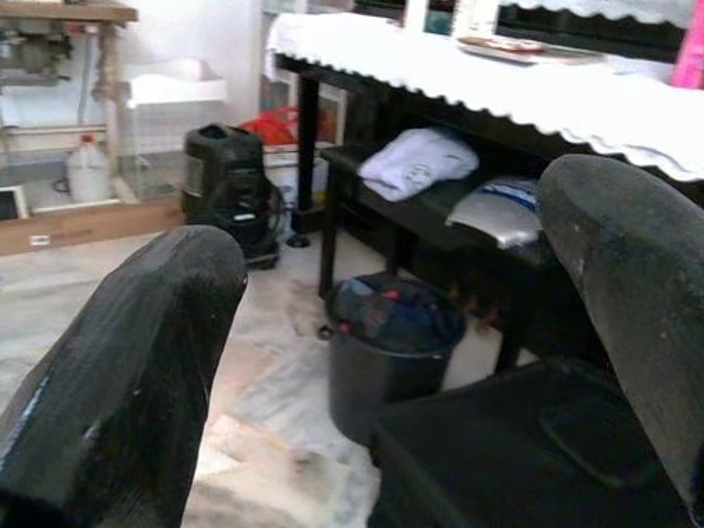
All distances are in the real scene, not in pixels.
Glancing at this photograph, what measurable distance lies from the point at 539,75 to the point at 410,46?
0.332 meters

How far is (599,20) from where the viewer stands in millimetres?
1109

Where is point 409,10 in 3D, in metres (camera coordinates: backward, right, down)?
(-1.262, 0.132, -0.583)

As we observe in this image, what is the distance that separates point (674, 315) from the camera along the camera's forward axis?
0.227 ft

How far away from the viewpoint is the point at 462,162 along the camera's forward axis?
46.67 inches

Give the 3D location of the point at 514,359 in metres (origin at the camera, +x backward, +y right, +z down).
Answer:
(-1.076, 0.310, 0.180)

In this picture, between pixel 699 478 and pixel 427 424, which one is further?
pixel 427 424

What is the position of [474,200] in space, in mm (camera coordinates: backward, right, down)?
(-1046, 229, -121)

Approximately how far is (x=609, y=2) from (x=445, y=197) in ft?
1.614

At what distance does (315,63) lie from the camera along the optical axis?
1.447 meters

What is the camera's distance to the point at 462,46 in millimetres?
1062

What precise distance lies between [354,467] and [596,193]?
106.2 cm

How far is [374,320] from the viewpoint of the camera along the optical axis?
40.80 inches

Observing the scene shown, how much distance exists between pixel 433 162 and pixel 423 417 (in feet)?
1.761

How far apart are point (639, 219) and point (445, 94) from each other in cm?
108.9

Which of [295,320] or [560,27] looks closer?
[560,27]

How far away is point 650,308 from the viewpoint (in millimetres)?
73

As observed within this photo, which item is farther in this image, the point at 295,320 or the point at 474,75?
the point at 295,320

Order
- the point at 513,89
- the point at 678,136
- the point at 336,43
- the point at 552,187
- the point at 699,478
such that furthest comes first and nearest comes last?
the point at 336,43 → the point at 513,89 → the point at 678,136 → the point at 552,187 → the point at 699,478

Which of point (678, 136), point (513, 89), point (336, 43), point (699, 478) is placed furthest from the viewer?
point (336, 43)

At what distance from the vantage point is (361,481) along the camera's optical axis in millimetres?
1043

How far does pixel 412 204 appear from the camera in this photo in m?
1.138

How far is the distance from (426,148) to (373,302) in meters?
0.356
